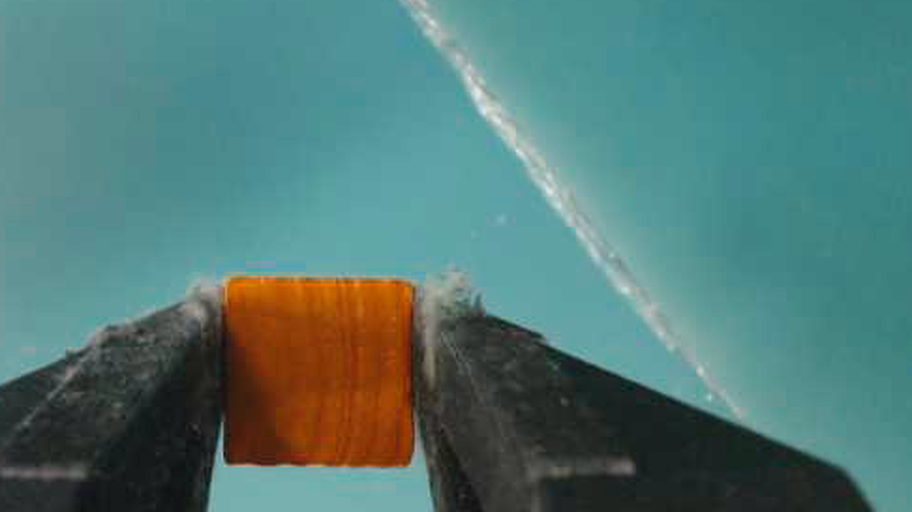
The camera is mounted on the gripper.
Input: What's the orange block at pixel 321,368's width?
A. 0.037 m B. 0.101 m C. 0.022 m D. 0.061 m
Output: C
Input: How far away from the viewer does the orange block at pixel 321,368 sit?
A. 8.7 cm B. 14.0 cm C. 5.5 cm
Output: B
